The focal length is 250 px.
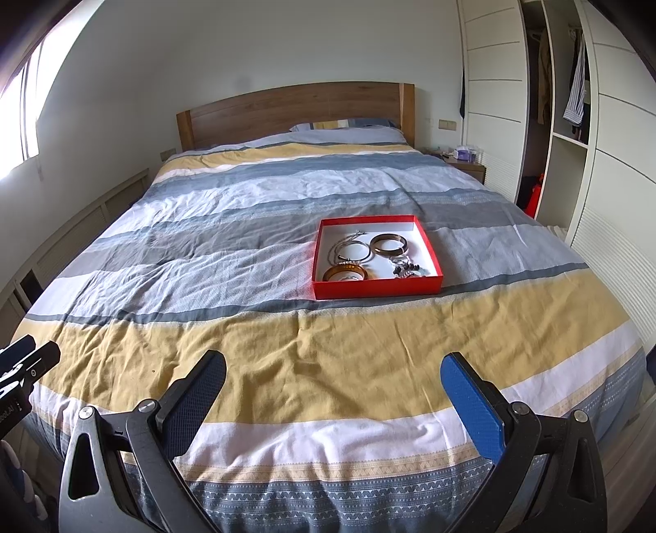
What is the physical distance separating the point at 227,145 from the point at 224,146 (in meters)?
0.02

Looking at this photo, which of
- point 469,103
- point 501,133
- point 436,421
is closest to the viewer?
point 436,421

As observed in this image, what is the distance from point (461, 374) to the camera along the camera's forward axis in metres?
0.09

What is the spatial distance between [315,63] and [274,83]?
34.1 cm

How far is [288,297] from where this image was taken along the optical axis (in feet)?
1.30

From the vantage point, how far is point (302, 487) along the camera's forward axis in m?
0.18

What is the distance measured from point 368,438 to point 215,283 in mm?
370

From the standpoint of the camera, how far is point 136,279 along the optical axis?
0.46m

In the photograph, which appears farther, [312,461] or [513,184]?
[513,184]

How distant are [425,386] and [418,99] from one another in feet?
6.94

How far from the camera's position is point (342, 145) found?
1.39 m

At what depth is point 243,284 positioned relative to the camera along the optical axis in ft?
1.41

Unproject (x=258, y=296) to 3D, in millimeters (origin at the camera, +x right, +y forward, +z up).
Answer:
(-125, 404, -28)

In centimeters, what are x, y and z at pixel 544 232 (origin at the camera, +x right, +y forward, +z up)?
(58.2, 51.1, 13.1)

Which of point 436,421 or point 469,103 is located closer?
point 436,421

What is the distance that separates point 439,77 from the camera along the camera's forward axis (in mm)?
1426

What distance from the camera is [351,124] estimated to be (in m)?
1.56

